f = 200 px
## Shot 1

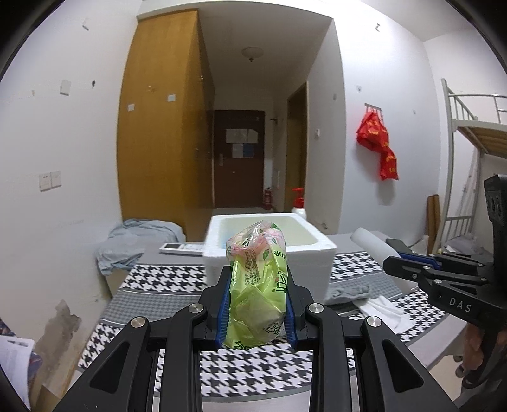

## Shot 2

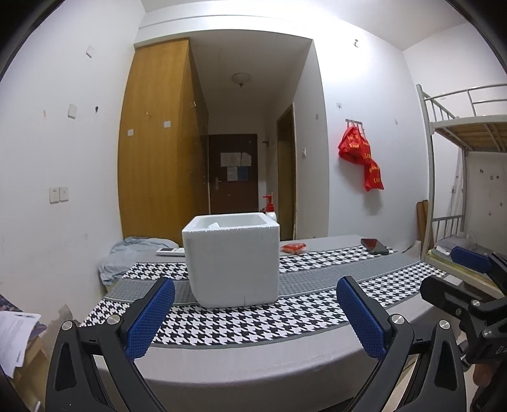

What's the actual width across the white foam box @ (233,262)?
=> 6.7 inches.
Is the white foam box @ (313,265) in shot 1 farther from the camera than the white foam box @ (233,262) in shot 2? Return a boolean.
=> False
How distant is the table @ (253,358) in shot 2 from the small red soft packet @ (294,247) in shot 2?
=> 17.8 inches.
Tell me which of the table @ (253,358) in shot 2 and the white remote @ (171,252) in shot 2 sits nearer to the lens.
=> The table.
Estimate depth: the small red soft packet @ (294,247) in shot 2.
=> 25.6 inches.
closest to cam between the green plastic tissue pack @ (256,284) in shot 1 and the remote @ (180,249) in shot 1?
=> The green plastic tissue pack.
